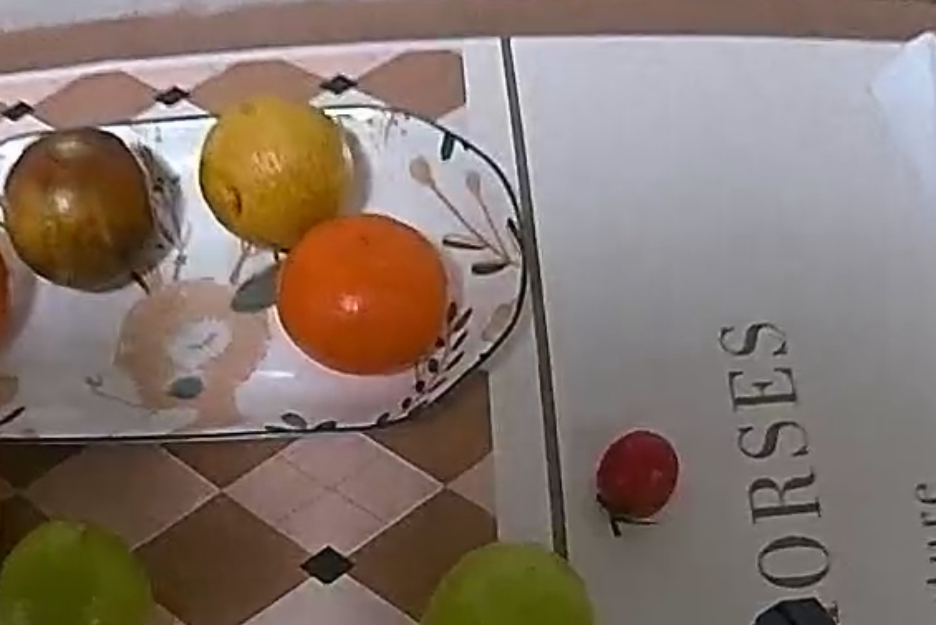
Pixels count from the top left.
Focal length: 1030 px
Turn this photo 90° to the right: does the dark orange at (361, 294) end up below or above the brownish fruit at (77, 196)?
A. above
B. below

B

Would sliding the brownish fruit at (77, 196) a little rightward in the image bring it nearer to the dark orange at (361, 294)?
A. no
B. yes

B

Which half of the picture would contain the part of the flower-patterned plate at (178, 353), right or left, after a flip that keeps the left and right edges where they are?
A. left
B. right

A

